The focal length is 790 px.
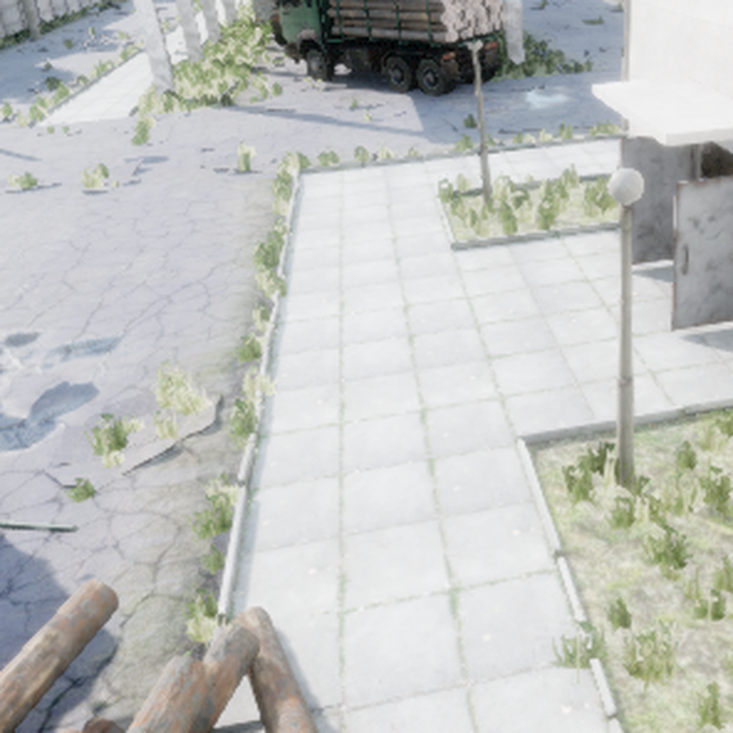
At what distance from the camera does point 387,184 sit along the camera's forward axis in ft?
59.8

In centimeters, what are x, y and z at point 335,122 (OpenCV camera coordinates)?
(-81, -747, 2408)

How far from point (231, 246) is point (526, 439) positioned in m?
8.81

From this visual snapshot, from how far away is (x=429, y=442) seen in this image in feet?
31.2

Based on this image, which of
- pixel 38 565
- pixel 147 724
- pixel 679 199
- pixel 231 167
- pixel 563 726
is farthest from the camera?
pixel 231 167

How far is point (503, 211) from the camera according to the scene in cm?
1506

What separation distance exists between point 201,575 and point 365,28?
22.7 m

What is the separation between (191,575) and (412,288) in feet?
20.8

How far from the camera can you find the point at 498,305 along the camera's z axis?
12208 mm

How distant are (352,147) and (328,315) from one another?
10.0 meters

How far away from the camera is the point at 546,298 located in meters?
12.2

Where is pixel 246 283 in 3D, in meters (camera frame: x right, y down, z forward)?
(-1.95, -1.51, 14.33)

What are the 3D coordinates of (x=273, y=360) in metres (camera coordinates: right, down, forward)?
(-1.21, -0.15, 11.81)

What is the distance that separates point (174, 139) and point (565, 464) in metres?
19.0

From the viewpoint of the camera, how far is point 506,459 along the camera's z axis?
353 inches

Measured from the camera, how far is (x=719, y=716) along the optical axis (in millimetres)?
5736

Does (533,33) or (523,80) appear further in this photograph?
(533,33)

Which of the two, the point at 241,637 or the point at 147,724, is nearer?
the point at 147,724

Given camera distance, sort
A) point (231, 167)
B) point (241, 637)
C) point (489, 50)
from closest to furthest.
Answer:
point (241, 637) → point (231, 167) → point (489, 50)

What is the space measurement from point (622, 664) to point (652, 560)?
1238 mm

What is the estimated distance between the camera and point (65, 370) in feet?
41.0

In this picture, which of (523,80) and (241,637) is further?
(523,80)

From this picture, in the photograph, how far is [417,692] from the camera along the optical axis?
6685 millimetres
